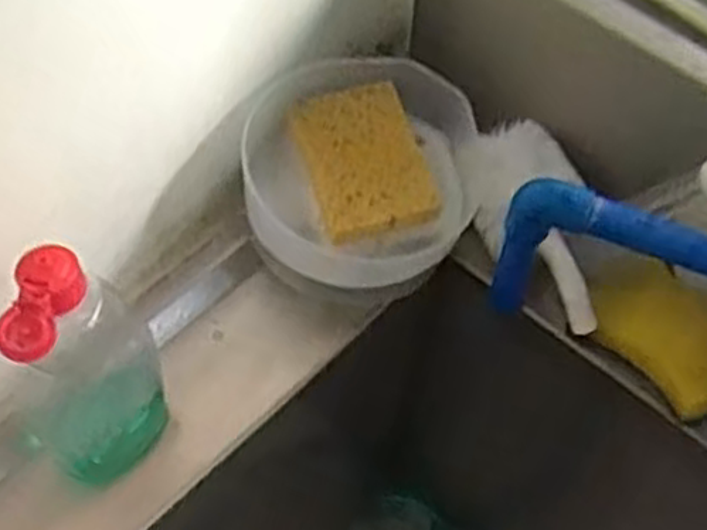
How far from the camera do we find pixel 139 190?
51.7 cm

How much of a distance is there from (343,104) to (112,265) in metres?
0.17

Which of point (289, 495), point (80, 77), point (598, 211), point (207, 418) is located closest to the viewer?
point (80, 77)

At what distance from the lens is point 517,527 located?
88.0cm

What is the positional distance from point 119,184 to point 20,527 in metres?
0.18

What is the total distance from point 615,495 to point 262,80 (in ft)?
1.76

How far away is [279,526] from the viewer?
831 millimetres

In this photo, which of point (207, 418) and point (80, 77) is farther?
point (207, 418)

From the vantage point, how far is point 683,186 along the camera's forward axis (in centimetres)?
50.7

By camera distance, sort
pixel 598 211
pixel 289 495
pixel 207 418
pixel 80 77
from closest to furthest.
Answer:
1. pixel 80 77
2. pixel 598 211
3. pixel 207 418
4. pixel 289 495

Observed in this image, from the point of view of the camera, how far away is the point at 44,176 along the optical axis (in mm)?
445

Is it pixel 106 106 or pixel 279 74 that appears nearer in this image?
pixel 106 106

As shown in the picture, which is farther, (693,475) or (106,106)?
(693,475)

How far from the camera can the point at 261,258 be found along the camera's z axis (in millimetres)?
597

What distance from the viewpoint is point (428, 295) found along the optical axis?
861mm

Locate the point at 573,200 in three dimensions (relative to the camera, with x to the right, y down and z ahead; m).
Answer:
(0.114, -0.033, 0.484)

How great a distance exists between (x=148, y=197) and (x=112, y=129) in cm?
6.9

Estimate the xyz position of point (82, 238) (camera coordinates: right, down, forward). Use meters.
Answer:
(-0.143, -0.014, 0.498)

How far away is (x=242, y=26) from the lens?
0.51 metres

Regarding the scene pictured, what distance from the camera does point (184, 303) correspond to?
57.0 centimetres

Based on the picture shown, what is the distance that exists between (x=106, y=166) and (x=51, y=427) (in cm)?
14.3

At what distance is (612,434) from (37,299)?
622 mm

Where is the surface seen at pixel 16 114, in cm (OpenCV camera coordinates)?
(-14.4, -6.5, 40.5)
